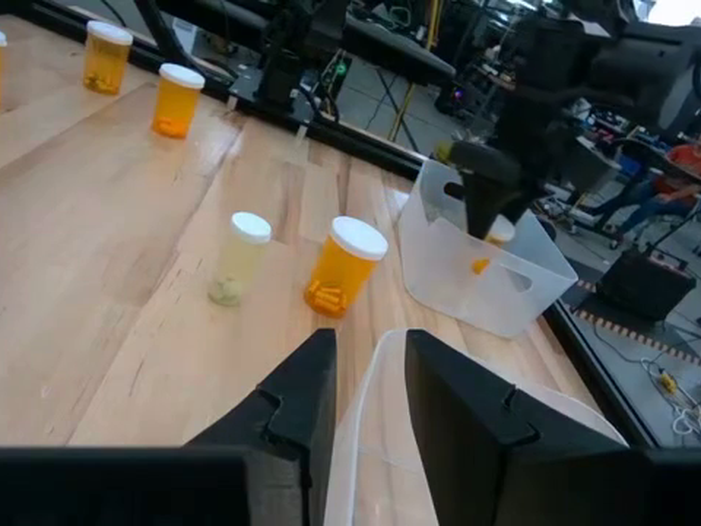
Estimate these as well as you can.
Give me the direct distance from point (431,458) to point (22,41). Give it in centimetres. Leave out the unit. 69.7
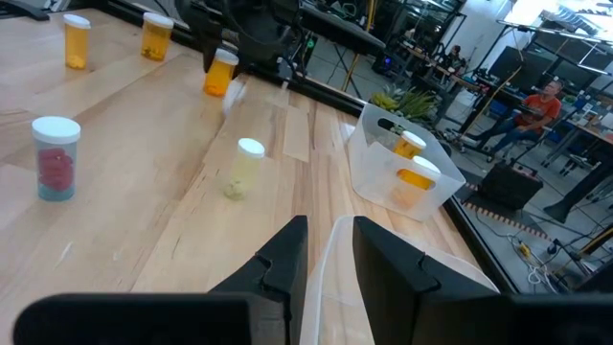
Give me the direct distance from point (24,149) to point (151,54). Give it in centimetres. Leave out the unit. 32.4
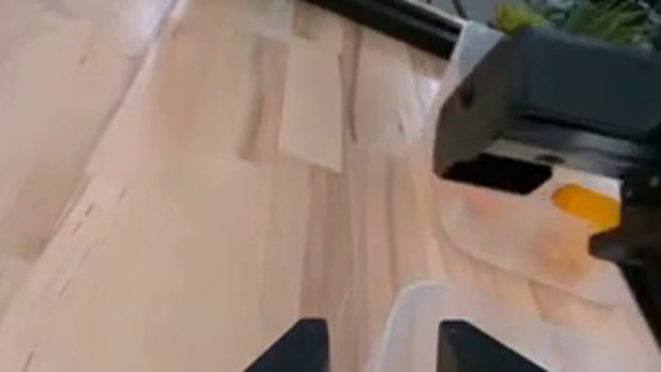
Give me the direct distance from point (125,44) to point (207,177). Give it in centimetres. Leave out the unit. 14.6
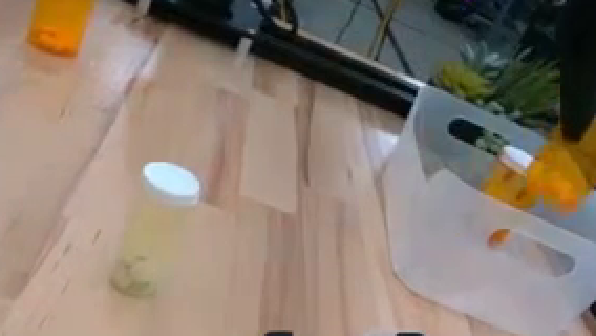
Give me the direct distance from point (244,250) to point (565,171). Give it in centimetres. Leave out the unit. 19.6
